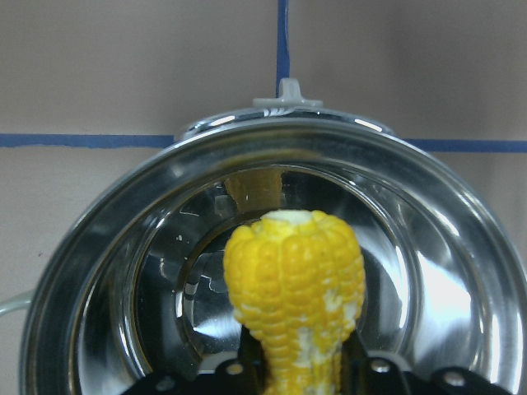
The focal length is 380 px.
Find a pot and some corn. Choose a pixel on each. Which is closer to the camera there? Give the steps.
Pot: at (130, 304), depth ≈ 23.2 cm
Corn: at (293, 265), depth ≈ 12.8 cm
Comparison: 12.8 < 23.2
Closer: corn
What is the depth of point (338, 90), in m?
0.293
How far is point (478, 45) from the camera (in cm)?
29.7
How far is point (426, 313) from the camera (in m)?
0.239
